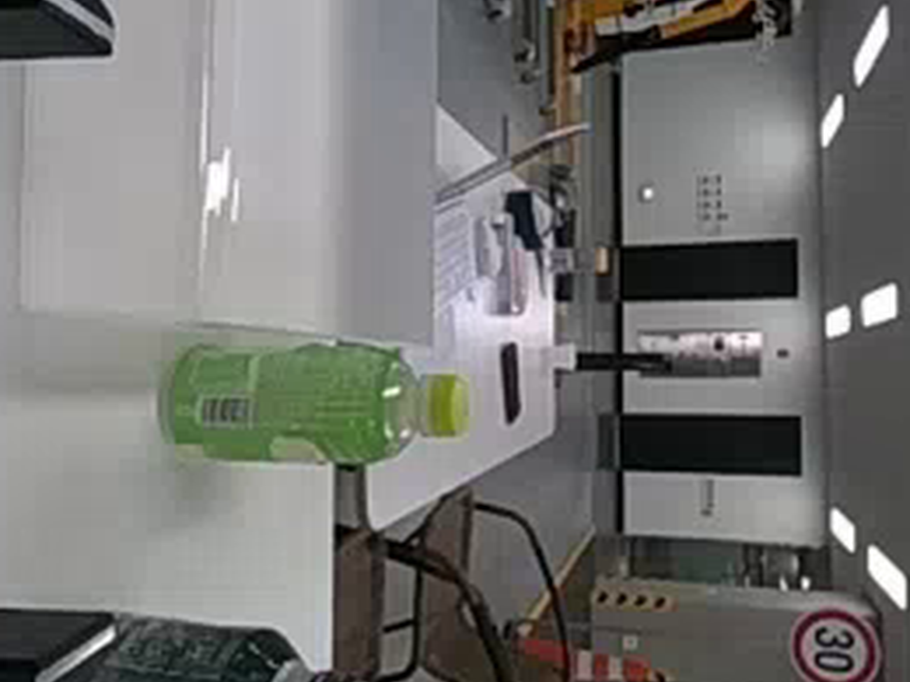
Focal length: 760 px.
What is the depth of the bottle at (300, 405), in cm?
38.1
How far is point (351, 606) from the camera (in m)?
1.481
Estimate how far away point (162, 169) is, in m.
0.271
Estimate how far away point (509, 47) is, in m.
4.508
